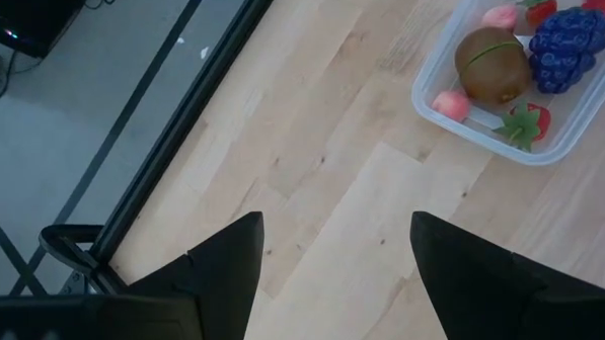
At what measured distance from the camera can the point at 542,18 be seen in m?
0.270

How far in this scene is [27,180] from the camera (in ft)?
5.998

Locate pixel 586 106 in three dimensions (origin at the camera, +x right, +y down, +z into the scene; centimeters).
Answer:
(23.6, -5.3, 26.5)

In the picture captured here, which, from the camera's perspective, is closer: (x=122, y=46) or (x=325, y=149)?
(x=325, y=149)

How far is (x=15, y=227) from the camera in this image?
1.795 meters

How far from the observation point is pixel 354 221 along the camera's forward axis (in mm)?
319

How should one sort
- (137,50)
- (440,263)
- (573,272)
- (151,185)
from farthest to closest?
(137,50), (151,185), (573,272), (440,263)

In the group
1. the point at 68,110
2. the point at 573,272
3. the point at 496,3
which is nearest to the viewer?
the point at 573,272

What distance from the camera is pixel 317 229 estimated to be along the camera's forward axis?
1.086 ft

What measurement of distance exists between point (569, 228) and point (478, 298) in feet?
0.849

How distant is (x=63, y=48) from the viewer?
6.267 feet

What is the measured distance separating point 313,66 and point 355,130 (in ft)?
0.294

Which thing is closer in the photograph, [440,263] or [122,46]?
[440,263]

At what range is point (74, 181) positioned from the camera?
5.552 ft

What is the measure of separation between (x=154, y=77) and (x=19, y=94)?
1.047 m

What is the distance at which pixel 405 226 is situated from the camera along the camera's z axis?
30.2 cm

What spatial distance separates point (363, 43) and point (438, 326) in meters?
0.284

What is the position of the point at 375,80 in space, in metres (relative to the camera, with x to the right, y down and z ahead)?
(0.075, -0.092, 0.336)

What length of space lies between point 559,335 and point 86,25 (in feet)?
7.751

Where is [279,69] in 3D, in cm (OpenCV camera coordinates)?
(-2.7, -11.6, 37.8)

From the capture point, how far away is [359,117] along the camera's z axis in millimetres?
335

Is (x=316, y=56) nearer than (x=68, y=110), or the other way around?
(x=316, y=56)

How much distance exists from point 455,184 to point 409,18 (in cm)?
17.6
